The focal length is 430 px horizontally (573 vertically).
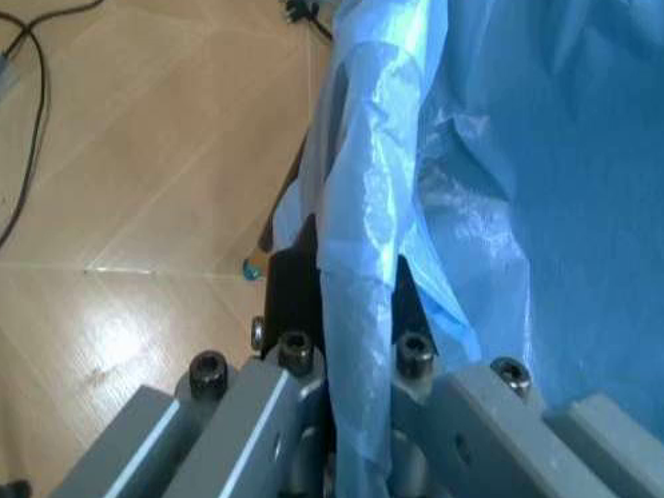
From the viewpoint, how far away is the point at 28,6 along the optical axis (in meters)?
0.759

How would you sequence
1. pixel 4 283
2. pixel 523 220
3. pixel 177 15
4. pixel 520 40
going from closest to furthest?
pixel 520 40, pixel 523 220, pixel 4 283, pixel 177 15

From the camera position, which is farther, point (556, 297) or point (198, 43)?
point (198, 43)

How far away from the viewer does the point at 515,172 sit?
225 mm

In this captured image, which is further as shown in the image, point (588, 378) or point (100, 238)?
point (100, 238)

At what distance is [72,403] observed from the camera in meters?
0.659

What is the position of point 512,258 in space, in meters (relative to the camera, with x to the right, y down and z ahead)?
(0.092, 0.003, 0.230)

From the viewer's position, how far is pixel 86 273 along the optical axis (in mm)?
704

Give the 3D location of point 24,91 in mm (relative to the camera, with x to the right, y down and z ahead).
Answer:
(-551, -212, 728)

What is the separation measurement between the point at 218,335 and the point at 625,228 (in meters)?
0.656

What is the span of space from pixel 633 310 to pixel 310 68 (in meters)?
0.807

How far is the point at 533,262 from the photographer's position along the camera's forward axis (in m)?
0.229

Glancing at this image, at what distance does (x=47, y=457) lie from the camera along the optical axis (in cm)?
63.5

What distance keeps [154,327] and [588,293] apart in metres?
0.669

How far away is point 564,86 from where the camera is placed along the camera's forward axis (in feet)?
0.670

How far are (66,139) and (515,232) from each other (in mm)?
773

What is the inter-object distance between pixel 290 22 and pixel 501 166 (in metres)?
0.809

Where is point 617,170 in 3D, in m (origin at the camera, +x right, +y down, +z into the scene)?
(0.130, -0.027, 0.207)

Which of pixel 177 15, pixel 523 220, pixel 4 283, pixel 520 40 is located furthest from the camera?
pixel 177 15

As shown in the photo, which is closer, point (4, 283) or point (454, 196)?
point (454, 196)

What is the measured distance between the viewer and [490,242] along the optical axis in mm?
231

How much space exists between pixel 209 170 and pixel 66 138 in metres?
0.256

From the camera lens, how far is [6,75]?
2.362ft
